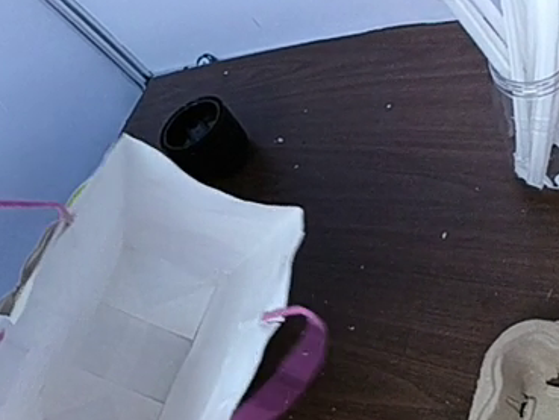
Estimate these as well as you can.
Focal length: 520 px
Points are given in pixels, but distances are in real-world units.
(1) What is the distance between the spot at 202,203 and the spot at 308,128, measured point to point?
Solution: about 33.3cm
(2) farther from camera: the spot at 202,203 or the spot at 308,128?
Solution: the spot at 308,128
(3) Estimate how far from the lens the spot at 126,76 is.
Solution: about 93.1cm
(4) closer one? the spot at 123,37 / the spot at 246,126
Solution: the spot at 246,126
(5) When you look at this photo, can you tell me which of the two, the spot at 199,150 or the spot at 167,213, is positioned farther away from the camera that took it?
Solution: the spot at 199,150
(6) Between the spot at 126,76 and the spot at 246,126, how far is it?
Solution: about 38.9cm
